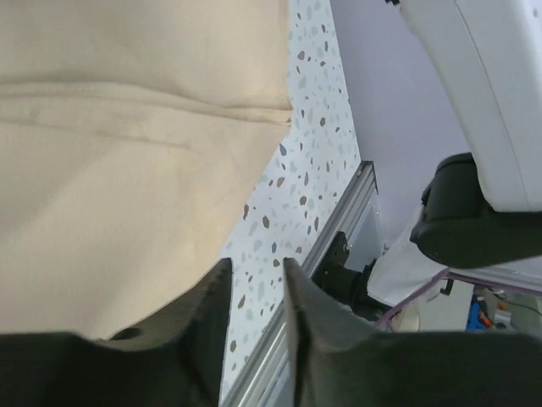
> distance the spot at <223, 329> and the spot at <152, 331>
(Unit: inches) Leave out the unit.
1.7
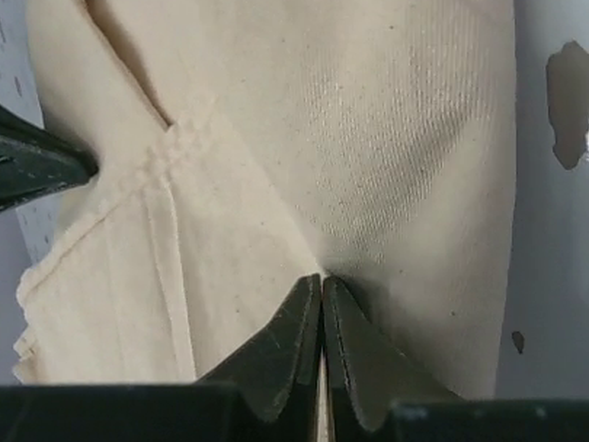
> distance the spot at <314, 291> and the spot at <441, 114>
(Unit: inches) Leave out the unit.
2.0
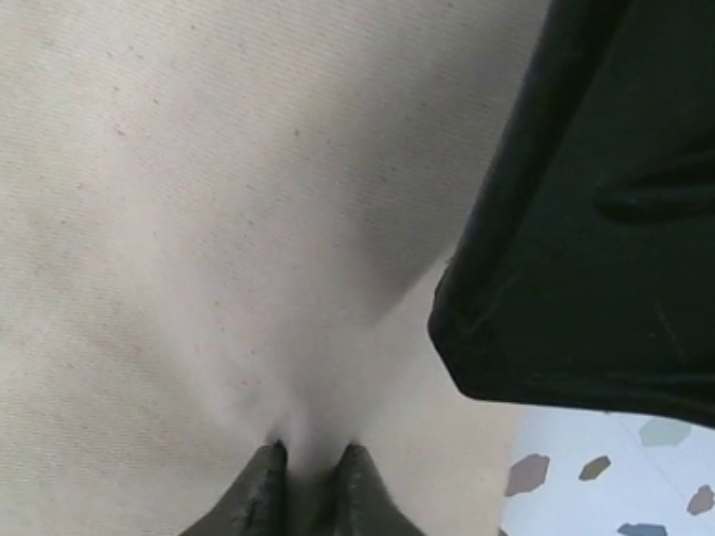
> distance the spot at <514, 311> and the spot at <559, 254>
(Unit: inches) Leave out the unit.
0.4
